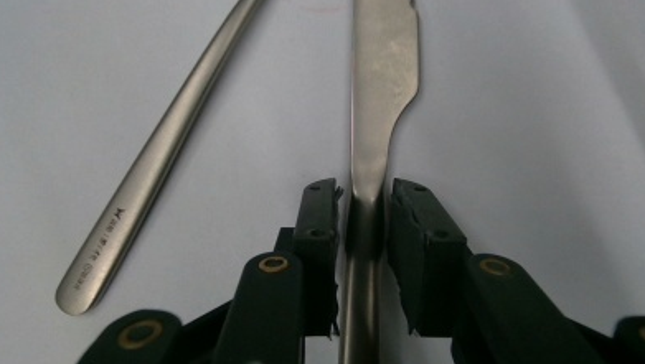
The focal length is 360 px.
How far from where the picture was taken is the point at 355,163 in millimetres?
92

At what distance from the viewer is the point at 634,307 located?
10.4 cm

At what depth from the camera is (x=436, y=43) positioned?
4.36 inches

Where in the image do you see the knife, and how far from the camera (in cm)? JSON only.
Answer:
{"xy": [383, 83], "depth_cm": 10.8}

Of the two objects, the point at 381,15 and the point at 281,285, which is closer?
the point at 281,285

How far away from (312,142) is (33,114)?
9.2cm

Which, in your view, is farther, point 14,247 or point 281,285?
point 14,247

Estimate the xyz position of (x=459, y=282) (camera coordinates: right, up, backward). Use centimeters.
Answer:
(2.6, -1.9, -6.8)

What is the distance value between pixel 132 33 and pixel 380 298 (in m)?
0.11

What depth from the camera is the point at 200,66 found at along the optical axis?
0.376 feet

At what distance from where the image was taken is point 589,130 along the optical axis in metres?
0.11

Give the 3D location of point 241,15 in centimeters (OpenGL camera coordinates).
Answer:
(-2.6, 5.3, -11.4)

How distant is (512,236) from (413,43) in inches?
2.61

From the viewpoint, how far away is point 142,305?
4.43 inches

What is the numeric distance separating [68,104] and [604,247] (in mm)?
173

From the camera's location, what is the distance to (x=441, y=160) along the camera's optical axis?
0.11 m

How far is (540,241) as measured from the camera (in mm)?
107

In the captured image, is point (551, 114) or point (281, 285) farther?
point (551, 114)
